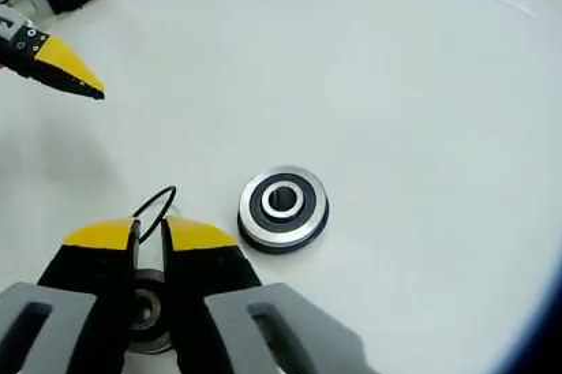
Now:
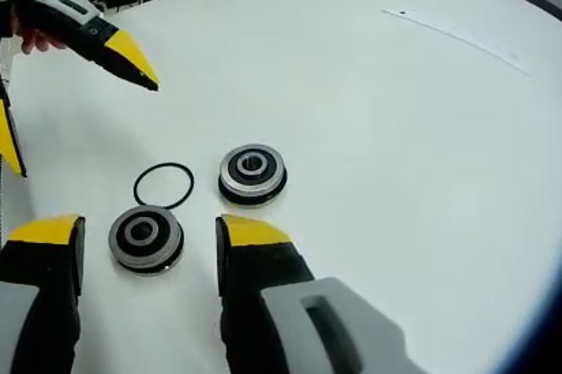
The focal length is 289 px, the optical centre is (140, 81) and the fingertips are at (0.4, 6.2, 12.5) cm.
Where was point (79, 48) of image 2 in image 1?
[14, 65]
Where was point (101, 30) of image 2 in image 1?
[29, 42]
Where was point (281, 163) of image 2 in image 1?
[322, 192]
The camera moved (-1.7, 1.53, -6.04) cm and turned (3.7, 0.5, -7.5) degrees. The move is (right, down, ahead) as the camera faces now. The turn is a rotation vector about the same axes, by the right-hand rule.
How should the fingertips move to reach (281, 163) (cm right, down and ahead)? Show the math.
Same point in image 1: (322, 192)
Lens distortion: too large to triangulate
Depth by eye ≈ 16.2 cm
Right of the camera ≈ 8.9 cm
Down from the camera ≈ 5.1 cm
Offset = (right, down, depth) − fingertips = (8.9, 5.1, 16.2) − (0.4, 6.2, 12.5) = (8.5, -1.1, 3.7) cm
Would closing now pinch that exact spot? no
